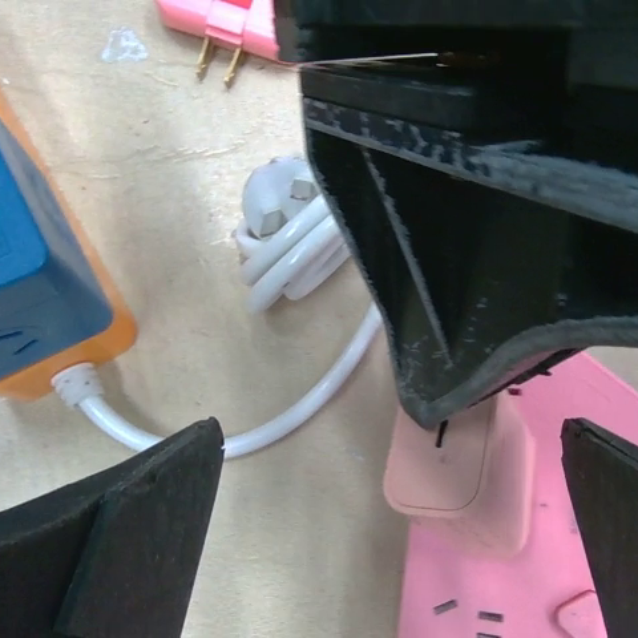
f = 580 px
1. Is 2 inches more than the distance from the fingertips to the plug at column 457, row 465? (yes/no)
yes
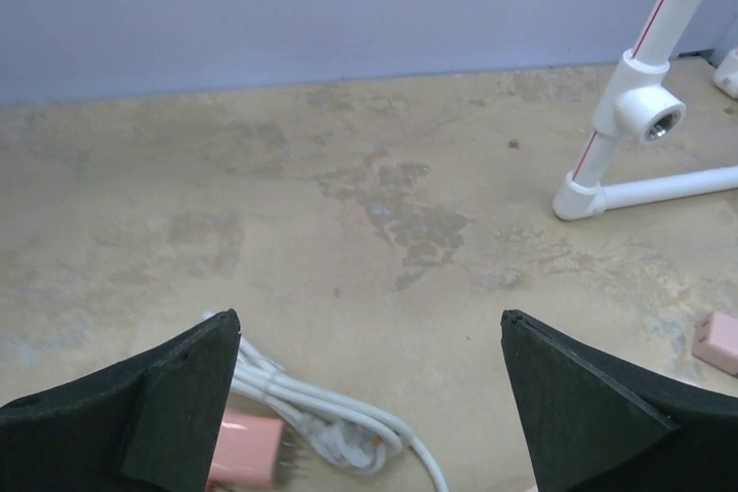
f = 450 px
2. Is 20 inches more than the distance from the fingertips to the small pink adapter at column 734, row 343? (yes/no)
yes
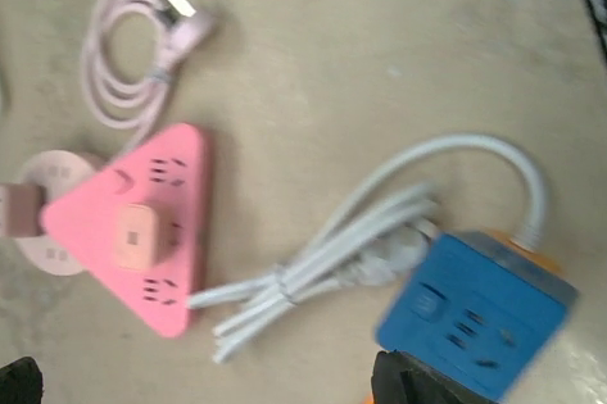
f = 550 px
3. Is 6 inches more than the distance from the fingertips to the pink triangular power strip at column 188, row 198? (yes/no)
no
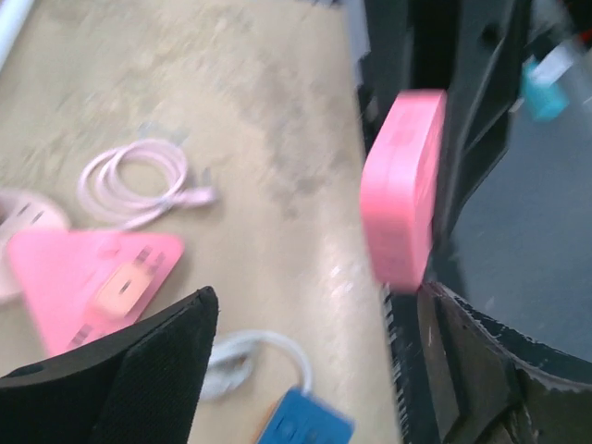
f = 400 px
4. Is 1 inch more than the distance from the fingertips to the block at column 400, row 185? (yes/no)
no
